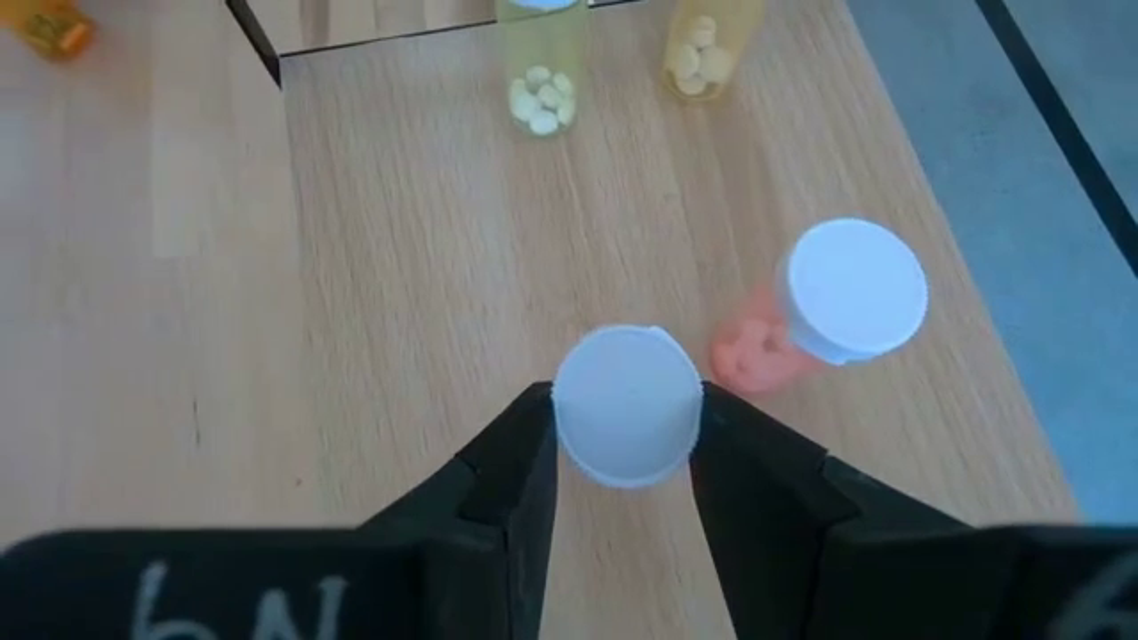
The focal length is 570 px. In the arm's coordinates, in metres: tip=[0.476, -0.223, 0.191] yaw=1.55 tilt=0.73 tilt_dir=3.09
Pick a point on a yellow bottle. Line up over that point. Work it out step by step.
Yellow bottle: at (713, 59)
Spot straight below the gripper: (618, 417)
Error right in the image ~ 0.036 m
Error up in the image ~ 0.115 m
Image right, in the arm's axes = (cos(yaw), sin(yaw)) = (cos(1.55), sin(1.55)) = (0.021, 1.000)
Image up, in the arm's axes = (-sin(yaw), cos(yaw)) = (-1.000, 0.021)
Move = error right * image right + error up * image up = 0.036 * (0.021, 1.000) + 0.115 * (-1.000, 0.021) = (-0.114, 0.038) m
New position = tip + move = (0.476, -0.223) + (-0.114, 0.038) = (0.362, -0.185) m
Length of the move = sqrt((-0.114)**2 + 0.038**2) = 0.120 m
Already lined up (within 0.02 m)? 0.120 >= 0.02, so no
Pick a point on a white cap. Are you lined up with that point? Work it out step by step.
White cap: at (626, 383)
Spot straight below the gripper: (618, 417)
Error right in the image ~ 0.000 m
Error up in the image ~ 0.003 m
Image right, in the arm's axes = (cos(yaw), sin(yaw)) = (cos(1.55), sin(1.55)) = (0.021, 1.000)
Image up, in the arm's axes = (-sin(yaw), cos(yaw)) = (-1.000, 0.021)
Move = error right * image right + error up * image up = 0.000 * (0.021, 1.000) + 0.003 * (-1.000, 0.021) = (-0.003, 0.000) m
New position = tip + move = (0.476, -0.223) + (-0.003, 0.000) = (0.473, -0.223) m
Length of the move = sqrt((-0.003)**2 + 0.000**2) = 0.003 m
Lined up (within 0.02 m)? 0.003 < 0.02, so yes
